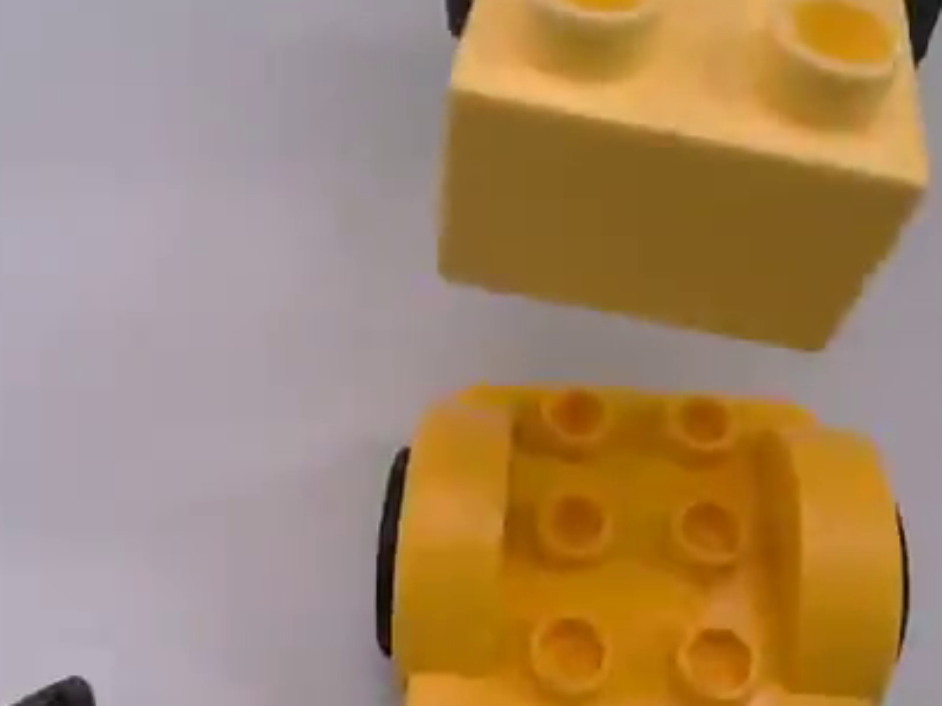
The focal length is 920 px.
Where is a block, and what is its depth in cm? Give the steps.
Pixel: (679, 118)
Opposite edges: (460, 39), (922, 129)
Span in the image = sqrt((922 - 460)**2 + (129 - 39)**2) = 471 px
Actual span ~ 3.2 cm
Distance from the camera = focal length * actual span / span in the image = 920 * 3.2 / 471 = 6.3 cm
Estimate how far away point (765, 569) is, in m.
0.11
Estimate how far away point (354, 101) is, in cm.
20.0
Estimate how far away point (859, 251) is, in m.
0.07
